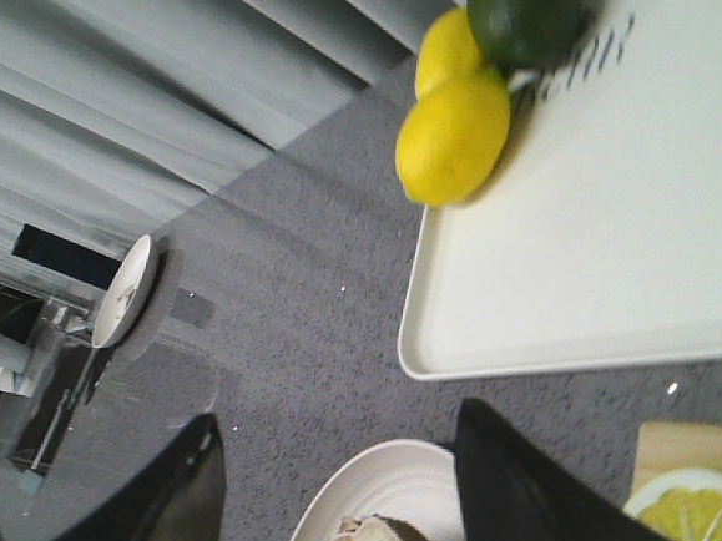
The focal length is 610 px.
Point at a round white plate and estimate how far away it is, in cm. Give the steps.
Position in the image: (134, 264)
Edges: (100, 347), (151, 244)
Apparent size = √((151 - 100)² + (347 - 244)²) = 115 px
Physical size ≈ 19.1 cm
Depth = focal length × physical size / apparent size = 610 × 19.1 / 115 = 101.3 cm
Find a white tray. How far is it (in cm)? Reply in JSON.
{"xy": [589, 258], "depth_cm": 30.0}
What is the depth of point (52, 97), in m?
0.782
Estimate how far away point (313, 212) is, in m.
0.579
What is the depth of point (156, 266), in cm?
102.7
